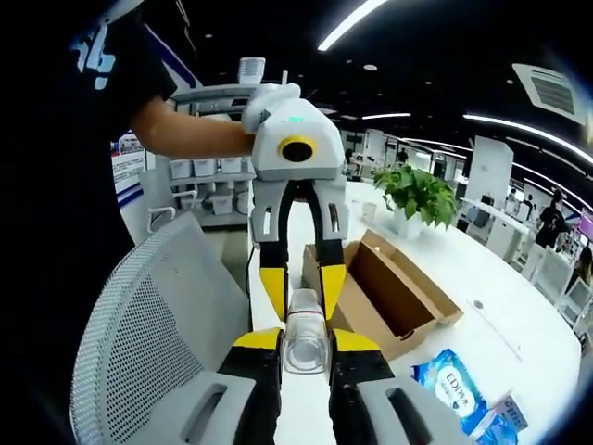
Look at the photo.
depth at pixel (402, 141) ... 5138 mm
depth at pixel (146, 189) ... 1389 mm
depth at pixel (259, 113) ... 128 mm
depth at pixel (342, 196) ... 170 mm
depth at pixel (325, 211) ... 166 mm
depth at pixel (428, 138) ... 4557 mm
